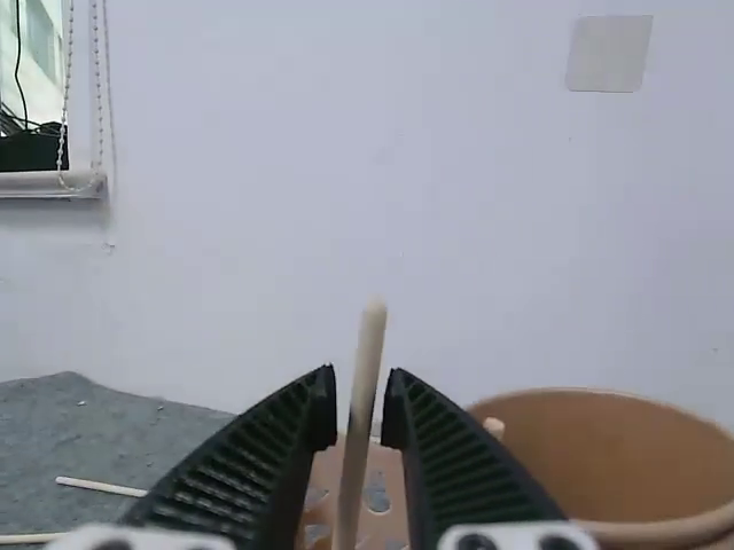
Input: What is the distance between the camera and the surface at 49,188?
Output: 64.6 cm
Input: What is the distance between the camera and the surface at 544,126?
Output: 43.4 cm
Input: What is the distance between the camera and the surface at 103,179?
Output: 63.3 cm
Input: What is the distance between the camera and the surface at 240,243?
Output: 57.5 cm
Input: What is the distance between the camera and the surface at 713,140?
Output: 39.1 cm
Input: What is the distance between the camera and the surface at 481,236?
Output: 46.8 cm
